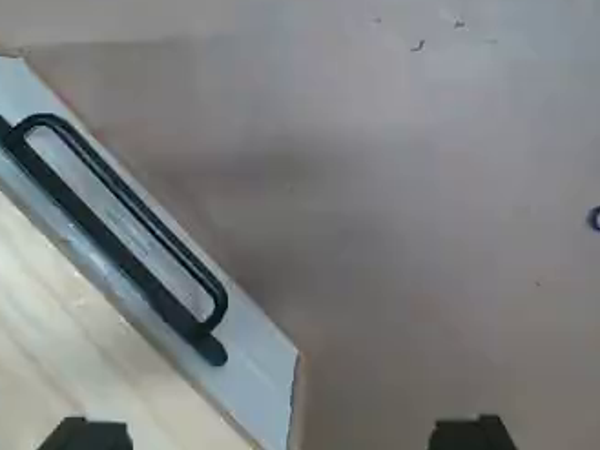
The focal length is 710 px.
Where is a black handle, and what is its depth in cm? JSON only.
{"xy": [196, 332], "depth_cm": 42.6}
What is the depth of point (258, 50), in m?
0.554
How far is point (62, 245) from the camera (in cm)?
38.0
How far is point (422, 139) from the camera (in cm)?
56.6
